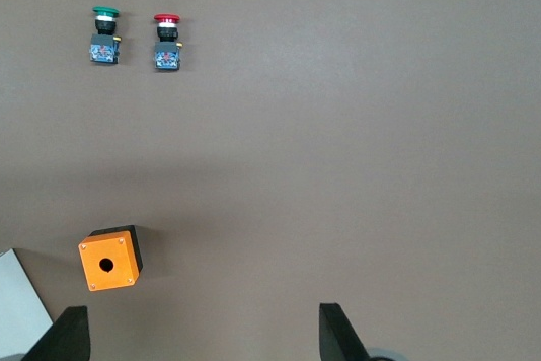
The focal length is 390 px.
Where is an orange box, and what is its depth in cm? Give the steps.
Location: (111, 261)
Opposite edges: (106, 230), (115, 287)
Size in pixels = √((115 − 106)² + (287 − 230)²) = 58 px
Real size ≈ 9.0 cm
Distance from the camera = focal length × real size / size in pixels = 390 × 9.0 / 58 = 60.5 cm
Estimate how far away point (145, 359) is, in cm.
69.4
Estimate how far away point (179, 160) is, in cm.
63.3
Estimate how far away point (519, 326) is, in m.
0.678
